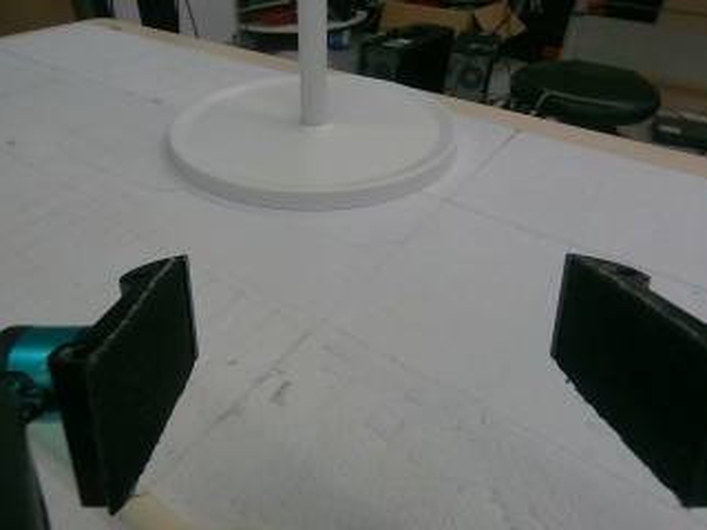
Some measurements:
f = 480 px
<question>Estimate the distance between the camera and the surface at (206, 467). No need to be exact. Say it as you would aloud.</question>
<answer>one hundred fifty-four millimetres</answer>
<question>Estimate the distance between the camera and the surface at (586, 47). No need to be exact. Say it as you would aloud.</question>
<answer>one thousand six hundred ninety-one millimetres</answer>
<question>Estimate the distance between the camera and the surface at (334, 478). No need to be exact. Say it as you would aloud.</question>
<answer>one hundred fifty-five millimetres</answer>
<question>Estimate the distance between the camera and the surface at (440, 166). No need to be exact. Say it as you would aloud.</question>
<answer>three hundred twelve millimetres</answer>
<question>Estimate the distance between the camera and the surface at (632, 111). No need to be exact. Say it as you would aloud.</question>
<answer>one thousand millimetres</answer>
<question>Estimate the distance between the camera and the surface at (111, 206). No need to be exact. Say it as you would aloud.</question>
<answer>two hundred seventy-four millimetres</answer>
